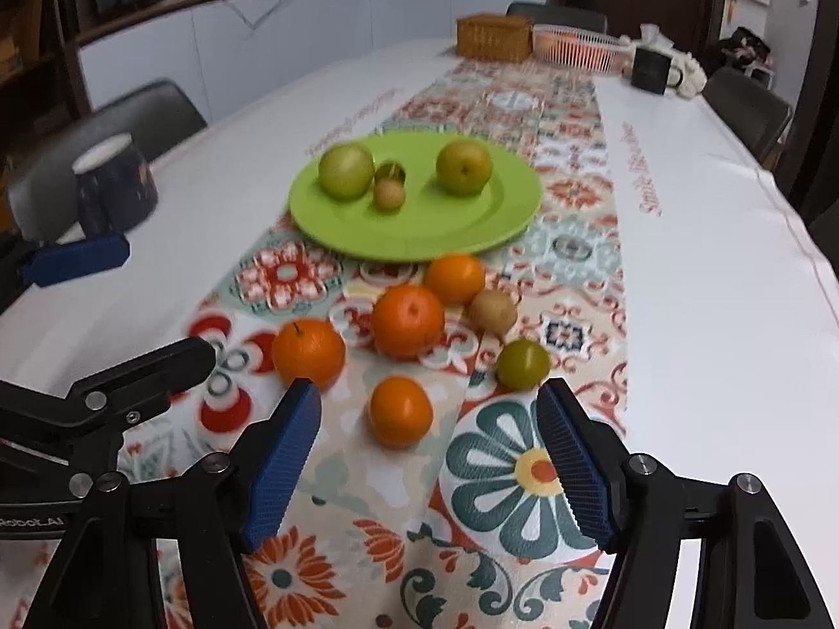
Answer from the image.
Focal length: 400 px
Of the two, the kiwi and the white basket, the one nearest the camera is the kiwi.
The kiwi at (492, 311) lies at a distance from the white basket at (582, 45) of about 80.1 cm.
The dark blue mug at (114, 184) and the black mug at (653, 69) differ in depth, and the closer of them is the dark blue mug.
Of the green plate and the green fruit, the camera is closer to the green fruit.
To grasp the kiwi, the gripper must open about 2.8 cm.
The range from the camera to the wicker box is 77.3 cm.
